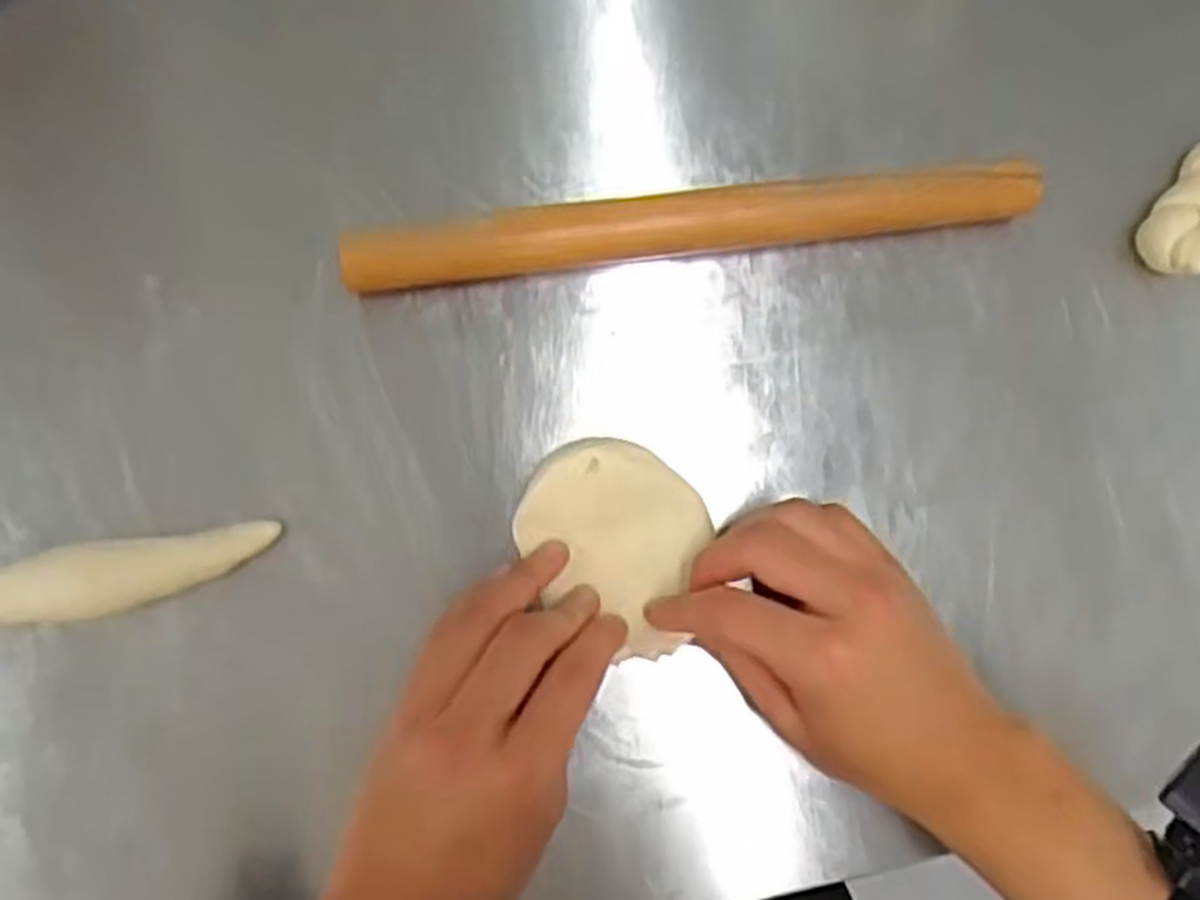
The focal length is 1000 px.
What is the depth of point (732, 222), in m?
0.420
